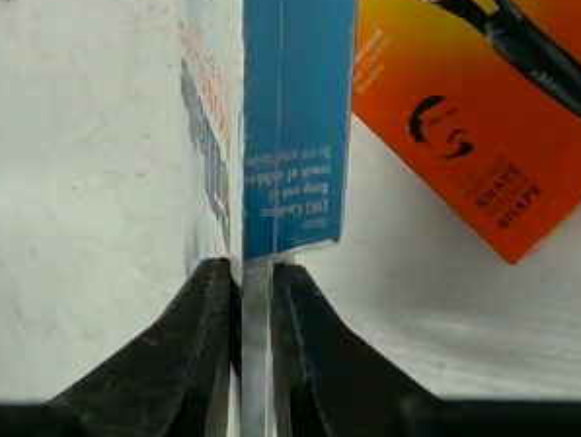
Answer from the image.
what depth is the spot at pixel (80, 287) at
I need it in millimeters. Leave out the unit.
400
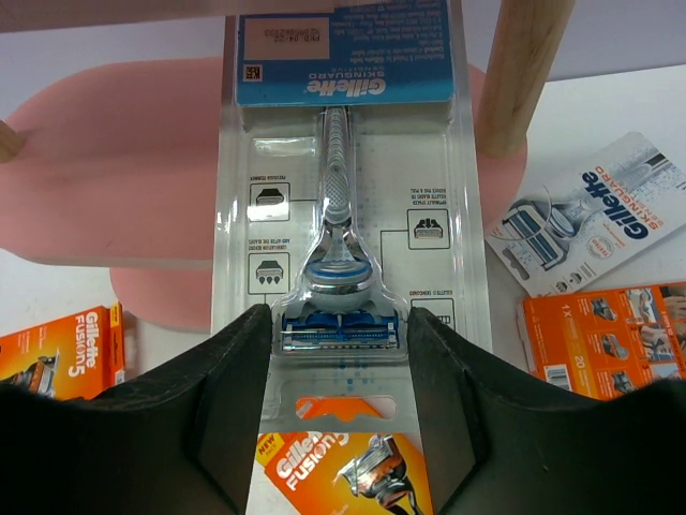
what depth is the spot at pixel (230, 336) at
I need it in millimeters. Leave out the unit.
110
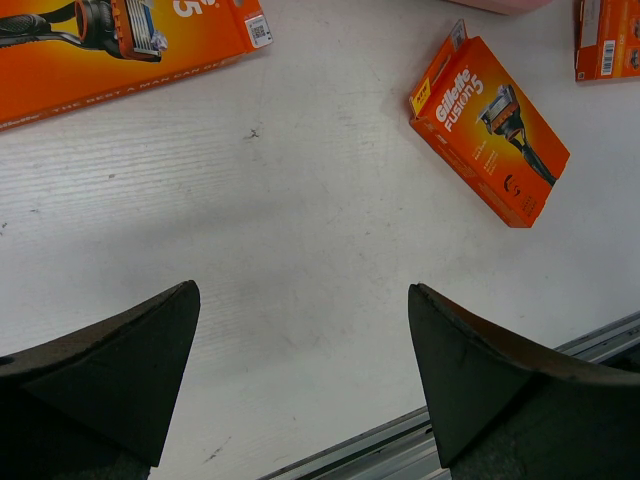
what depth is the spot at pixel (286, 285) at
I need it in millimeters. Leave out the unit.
331
